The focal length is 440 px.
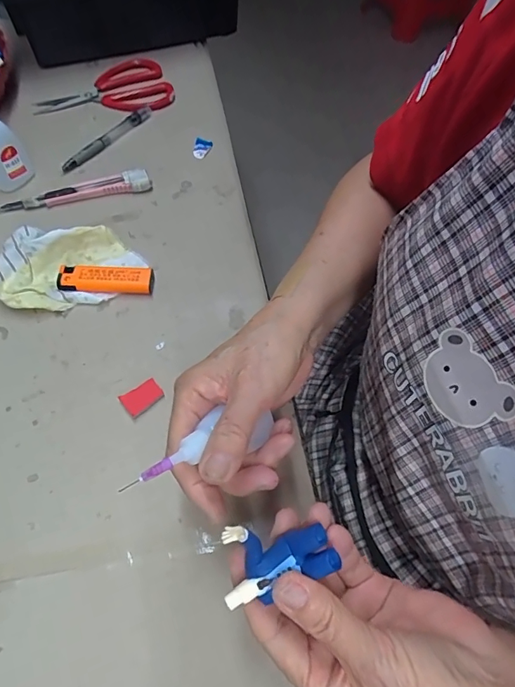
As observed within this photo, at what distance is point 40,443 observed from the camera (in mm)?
324

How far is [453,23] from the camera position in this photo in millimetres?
1883

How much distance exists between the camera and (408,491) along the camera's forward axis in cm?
28.5

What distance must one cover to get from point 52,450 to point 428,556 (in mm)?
269

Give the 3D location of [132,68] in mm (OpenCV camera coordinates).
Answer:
(-160, -352, 559)

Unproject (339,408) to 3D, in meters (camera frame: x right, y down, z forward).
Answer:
(0.076, 0.060, 0.410)

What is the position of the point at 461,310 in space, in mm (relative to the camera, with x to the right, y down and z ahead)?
(106, -17, 228)

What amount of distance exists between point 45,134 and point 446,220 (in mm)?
464

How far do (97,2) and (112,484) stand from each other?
1.725 ft

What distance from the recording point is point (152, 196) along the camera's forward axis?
0.452 metres

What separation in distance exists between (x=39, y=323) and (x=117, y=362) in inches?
3.21

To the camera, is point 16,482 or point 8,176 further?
point 8,176

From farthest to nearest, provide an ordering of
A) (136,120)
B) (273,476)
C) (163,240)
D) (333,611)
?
(136,120), (163,240), (273,476), (333,611)

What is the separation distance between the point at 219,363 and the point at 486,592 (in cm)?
19.5

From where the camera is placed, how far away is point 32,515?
0.297 metres

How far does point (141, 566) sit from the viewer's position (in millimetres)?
286

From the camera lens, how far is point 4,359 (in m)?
0.359

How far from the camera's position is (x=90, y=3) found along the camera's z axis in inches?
19.40

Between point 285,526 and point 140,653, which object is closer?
point 285,526

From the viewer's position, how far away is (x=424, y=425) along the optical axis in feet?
0.841

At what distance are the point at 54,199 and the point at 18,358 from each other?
175 mm

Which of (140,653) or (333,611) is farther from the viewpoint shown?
(140,653)

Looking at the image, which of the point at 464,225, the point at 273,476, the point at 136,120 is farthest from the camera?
the point at 136,120
